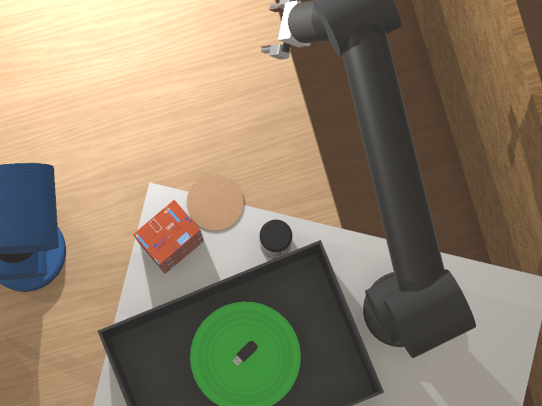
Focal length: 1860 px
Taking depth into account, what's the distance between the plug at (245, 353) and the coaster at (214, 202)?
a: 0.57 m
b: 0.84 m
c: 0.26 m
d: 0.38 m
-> c
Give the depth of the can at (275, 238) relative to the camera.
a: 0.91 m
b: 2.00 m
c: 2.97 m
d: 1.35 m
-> c
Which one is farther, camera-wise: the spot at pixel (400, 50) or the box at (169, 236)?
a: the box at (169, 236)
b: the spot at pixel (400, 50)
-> b
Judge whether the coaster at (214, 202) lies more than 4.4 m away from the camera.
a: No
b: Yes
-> a
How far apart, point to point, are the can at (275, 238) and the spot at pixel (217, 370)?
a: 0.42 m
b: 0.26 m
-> b
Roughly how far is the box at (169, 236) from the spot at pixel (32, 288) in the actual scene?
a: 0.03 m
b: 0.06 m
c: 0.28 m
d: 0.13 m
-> c
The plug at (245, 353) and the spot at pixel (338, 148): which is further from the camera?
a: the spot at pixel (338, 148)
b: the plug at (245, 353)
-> a
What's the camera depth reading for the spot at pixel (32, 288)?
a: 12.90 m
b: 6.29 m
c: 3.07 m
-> c
